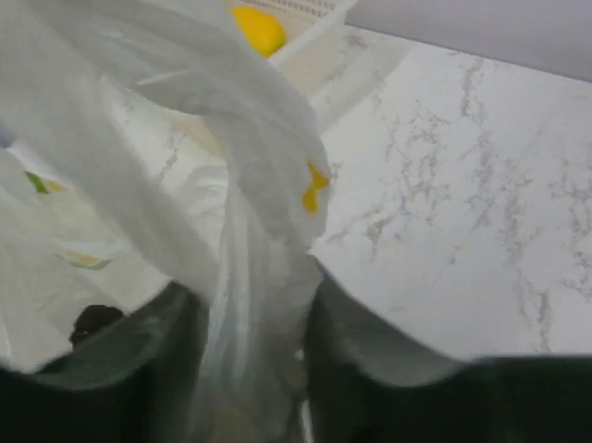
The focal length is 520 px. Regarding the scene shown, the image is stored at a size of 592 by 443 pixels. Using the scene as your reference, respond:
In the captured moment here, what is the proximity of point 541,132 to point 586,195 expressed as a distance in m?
0.086

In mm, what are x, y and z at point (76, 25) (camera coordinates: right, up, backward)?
(-44, 40, -99)

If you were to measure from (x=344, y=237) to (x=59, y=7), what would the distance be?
0.405 metres

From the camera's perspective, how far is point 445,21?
24.71 inches

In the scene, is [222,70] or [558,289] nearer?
[222,70]

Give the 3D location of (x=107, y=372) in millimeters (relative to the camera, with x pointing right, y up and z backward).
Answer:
(-26, -21, -69)

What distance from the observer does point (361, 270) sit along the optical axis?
46.3 centimetres

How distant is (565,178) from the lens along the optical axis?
0.481 m

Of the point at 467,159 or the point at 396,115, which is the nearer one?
the point at 467,159

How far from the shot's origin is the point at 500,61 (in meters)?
0.596

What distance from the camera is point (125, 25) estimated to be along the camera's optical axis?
0.098m

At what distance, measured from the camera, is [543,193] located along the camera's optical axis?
1.561ft

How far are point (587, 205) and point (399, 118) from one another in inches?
7.99

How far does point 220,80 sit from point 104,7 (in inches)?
1.05

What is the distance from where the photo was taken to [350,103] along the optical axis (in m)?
0.602

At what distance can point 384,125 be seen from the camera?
1.866 feet

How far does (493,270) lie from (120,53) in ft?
1.310

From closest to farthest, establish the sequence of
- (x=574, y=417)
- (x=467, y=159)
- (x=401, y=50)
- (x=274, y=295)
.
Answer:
(x=574, y=417) → (x=274, y=295) → (x=467, y=159) → (x=401, y=50)

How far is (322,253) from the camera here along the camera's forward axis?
18.94 inches

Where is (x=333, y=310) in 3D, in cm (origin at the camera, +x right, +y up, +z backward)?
(0.7, -1.7, -10.2)

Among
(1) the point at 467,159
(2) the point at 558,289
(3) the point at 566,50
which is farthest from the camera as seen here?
(3) the point at 566,50

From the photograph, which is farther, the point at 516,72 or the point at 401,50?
the point at 401,50

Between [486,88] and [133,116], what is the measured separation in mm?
439
